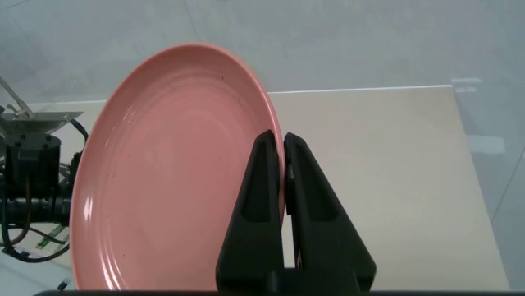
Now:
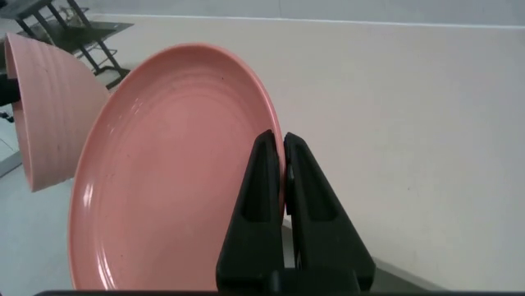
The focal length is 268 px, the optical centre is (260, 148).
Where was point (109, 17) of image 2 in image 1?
[60, 106]
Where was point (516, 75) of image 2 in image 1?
[411, 138]
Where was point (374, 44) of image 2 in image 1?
[297, 116]
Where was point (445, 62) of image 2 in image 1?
[356, 130]
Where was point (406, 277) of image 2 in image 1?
out of view
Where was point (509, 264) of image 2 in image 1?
out of view
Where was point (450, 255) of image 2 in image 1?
out of view
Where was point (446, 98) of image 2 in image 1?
[356, 171]
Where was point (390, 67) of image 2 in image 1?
[310, 142]
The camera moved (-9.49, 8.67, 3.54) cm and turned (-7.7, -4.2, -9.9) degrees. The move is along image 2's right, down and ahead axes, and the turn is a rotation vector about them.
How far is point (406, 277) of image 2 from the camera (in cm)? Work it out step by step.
Match in image 1: out of view, so can't triangulate
Depth ≈ 23.9 cm
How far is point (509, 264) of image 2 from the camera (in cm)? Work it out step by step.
Match in image 1: out of view, so can't triangulate
Depth ≈ 23.1 cm
